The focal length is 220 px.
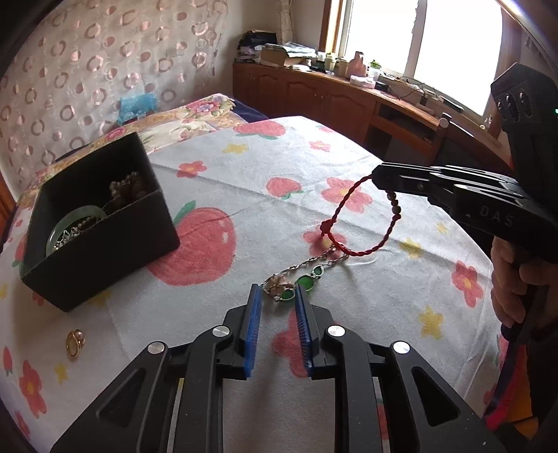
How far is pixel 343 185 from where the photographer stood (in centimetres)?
22.4

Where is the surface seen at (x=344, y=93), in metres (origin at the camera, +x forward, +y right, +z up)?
(1.026, 0.393, 0.856)

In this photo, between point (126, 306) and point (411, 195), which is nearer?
point (126, 306)

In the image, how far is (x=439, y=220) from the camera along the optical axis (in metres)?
0.21

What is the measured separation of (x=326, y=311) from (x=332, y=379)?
2.15 inches

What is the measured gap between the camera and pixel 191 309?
0.416ft

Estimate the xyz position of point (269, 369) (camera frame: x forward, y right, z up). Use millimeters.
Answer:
(109, -5, -78)

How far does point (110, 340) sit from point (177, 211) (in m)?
0.12

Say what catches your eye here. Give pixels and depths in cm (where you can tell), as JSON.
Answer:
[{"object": "small gold ring", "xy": [75, 343]}, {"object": "black square cardboard box", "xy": [105, 251], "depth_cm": 10.5}, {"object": "red braided cord bracelet", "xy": [349, 206]}]

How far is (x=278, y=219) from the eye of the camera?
0.18 metres

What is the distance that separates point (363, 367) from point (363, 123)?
1.31m

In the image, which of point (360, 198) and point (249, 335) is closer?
point (249, 335)

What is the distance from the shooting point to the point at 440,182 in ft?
0.32

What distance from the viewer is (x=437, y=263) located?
6.68 inches

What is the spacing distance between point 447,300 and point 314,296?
0.13m

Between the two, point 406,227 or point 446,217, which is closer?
point 406,227

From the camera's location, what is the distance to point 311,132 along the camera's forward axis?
1.001 ft

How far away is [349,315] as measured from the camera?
135 millimetres
